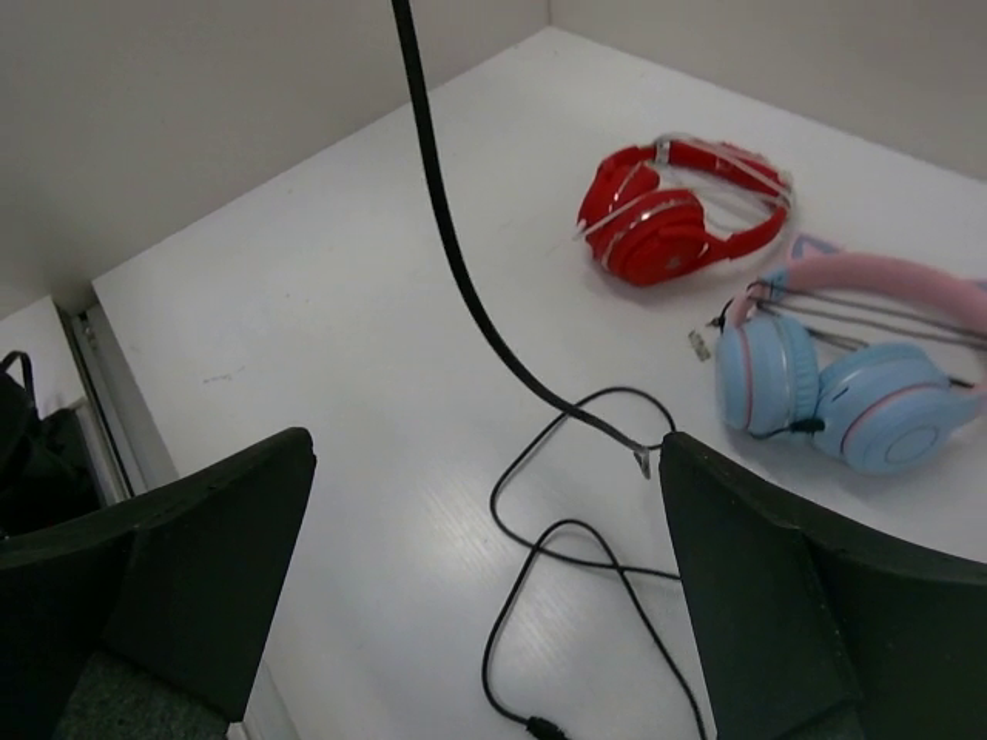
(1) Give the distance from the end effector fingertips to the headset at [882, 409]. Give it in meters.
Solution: 0.295 meters
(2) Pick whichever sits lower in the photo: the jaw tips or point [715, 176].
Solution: the jaw tips
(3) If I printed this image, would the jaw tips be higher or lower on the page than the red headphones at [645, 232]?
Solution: lower
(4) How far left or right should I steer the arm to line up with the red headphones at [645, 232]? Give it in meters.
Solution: 0.112 meters right
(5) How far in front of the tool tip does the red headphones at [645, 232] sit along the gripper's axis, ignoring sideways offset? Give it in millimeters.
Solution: 305 millimeters
